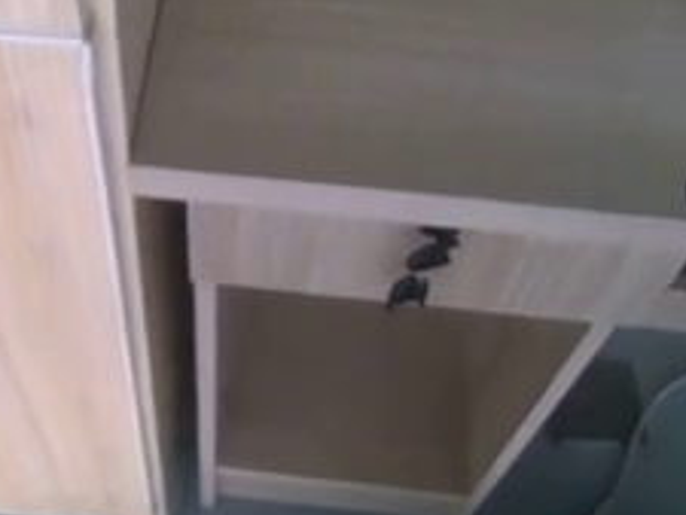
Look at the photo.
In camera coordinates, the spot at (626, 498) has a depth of forty-six inches.
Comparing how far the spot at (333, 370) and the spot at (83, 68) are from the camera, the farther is the spot at (333, 370).
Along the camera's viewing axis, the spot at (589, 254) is twenty-three inches out.
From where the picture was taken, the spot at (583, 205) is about twenty-one inches away.
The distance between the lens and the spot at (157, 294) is twenty-five inches.
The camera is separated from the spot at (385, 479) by forty-one inches.
